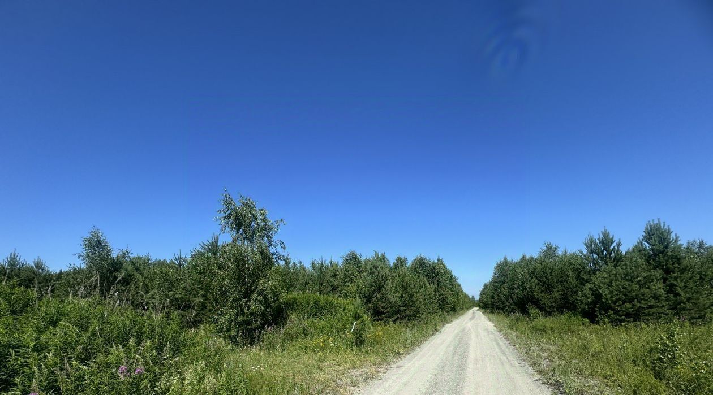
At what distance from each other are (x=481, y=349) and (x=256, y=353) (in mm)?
12272

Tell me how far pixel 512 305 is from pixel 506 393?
4282 centimetres

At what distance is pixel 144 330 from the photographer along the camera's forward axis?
7.62 metres

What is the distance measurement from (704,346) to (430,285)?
4023 cm

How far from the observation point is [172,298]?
53.5 ft

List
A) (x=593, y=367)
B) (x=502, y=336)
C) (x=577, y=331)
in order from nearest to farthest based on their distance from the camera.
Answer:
(x=593, y=367) → (x=577, y=331) → (x=502, y=336)

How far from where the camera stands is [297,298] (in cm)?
2086

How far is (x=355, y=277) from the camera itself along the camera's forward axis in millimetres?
41375

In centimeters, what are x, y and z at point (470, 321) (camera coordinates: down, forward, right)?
(1975, 4850, 1817)

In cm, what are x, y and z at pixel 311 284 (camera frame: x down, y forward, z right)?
(1078, 3766, -557)

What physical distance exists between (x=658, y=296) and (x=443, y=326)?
22.3 metres

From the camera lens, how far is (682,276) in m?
20.8

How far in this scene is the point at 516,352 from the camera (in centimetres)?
1641

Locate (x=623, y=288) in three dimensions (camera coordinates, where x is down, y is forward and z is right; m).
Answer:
(6.23, 20.80, 18.24)

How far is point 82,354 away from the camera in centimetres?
596

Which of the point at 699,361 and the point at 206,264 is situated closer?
the point at 699,361

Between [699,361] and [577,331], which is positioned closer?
[699,361]

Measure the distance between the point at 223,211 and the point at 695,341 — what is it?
2313 cm

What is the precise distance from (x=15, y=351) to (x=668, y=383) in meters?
14.3

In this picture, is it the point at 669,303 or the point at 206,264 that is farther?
the point at 669,303

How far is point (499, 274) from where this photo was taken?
69.9 metres

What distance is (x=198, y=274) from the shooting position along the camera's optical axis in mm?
16922

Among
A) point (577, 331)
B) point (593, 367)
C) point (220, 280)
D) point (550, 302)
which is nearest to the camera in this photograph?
point (593, 367)
